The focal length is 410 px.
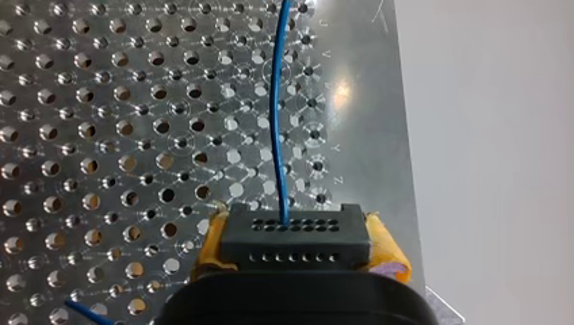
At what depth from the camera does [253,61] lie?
9.77 inches

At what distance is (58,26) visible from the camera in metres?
0.230

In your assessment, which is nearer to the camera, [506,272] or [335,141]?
[335,141]

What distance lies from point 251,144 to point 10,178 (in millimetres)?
131

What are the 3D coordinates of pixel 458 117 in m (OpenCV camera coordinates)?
(0.114, -0.038, 0.276)

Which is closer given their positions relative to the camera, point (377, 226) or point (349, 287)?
point (349, 287)

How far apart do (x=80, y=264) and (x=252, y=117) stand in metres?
0.126

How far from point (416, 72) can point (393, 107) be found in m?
0.032

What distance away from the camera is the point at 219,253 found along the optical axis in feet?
0.370

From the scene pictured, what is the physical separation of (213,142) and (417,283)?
15.3cm

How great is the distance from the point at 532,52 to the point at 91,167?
0.301 metres

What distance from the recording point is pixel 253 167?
0.243 metres

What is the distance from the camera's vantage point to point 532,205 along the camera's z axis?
28.1 cm

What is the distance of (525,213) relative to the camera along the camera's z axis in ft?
0.919

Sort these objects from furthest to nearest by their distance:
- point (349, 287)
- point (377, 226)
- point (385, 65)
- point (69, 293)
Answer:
point (385, 65)
point (69, 293)
point (377, 226)
point (349, 287)

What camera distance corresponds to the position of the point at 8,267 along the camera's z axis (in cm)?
21.6

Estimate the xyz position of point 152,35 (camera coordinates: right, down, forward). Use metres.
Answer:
(-0.080, -0.081, 0.239)

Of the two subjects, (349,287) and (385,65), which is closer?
(349,287)

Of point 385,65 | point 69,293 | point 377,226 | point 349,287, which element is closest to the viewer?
point 349,287

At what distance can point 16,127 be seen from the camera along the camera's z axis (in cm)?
22.3

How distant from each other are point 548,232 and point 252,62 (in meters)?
0.231

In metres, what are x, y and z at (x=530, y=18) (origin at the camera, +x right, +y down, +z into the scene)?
(0.172, -0.111, 0.292)

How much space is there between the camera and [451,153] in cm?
27.3
